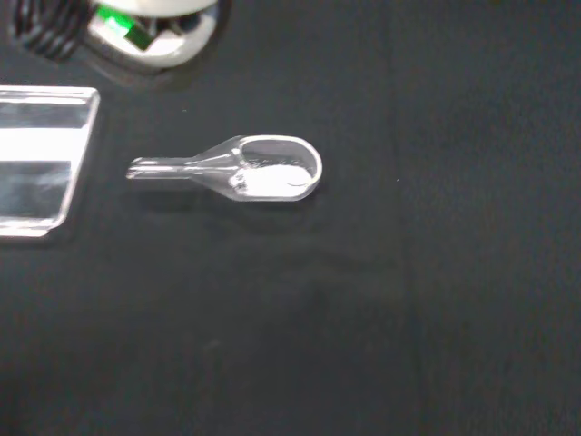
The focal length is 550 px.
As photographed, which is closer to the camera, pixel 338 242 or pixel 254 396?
pixel 254 396

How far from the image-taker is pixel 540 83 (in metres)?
0.349

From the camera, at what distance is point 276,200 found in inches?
12.19

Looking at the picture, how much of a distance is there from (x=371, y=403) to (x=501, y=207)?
130 millimetres

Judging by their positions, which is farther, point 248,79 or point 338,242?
point 248,79

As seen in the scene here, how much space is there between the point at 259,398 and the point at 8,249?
0.157 meters

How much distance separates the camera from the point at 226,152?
0.322 m

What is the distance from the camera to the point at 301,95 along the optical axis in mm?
348

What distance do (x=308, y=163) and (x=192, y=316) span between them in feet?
0.352

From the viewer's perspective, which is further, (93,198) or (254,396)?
(93,198)

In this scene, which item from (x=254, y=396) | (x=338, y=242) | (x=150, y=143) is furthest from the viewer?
(x=150, y=143)

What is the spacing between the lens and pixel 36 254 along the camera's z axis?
0.298 meters

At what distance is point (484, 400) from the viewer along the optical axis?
10.11 inches

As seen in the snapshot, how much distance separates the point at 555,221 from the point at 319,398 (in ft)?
0.521

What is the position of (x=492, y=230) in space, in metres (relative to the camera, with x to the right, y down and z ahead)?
(0.107, 0.006, 0.299)

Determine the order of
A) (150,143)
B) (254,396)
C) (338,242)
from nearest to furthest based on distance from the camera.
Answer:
(254,396) < (338,242) < (150,143)

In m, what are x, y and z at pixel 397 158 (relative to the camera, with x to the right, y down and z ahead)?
(0.061, -0.035, 0.323)

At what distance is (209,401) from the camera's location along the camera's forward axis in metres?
0.258

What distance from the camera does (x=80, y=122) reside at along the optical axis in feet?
1.115

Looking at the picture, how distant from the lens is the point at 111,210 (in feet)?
1.017

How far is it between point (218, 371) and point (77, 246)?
104mm

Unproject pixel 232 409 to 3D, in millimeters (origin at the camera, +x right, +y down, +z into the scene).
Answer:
(-28, 88, 256)

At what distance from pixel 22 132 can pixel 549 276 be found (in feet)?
1.016
